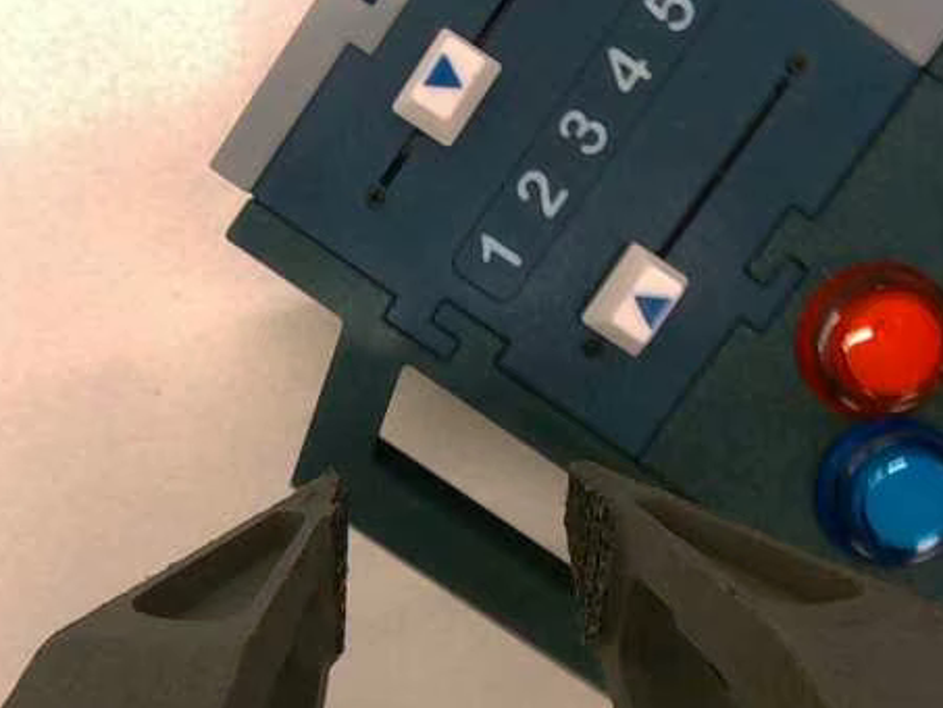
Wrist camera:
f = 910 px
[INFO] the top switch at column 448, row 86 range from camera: 0.19 metres
